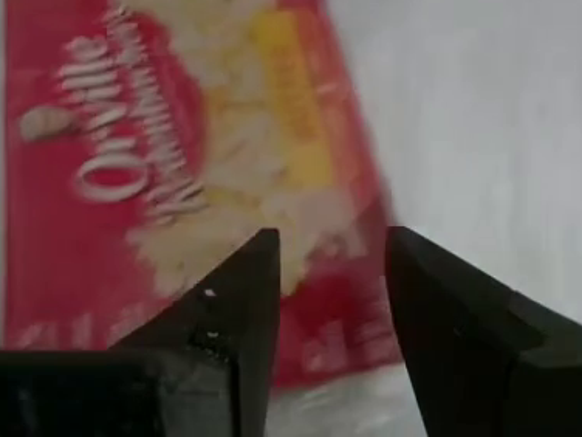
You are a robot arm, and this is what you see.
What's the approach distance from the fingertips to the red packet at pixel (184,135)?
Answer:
1.5 in.
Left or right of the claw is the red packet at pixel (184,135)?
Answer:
Left.
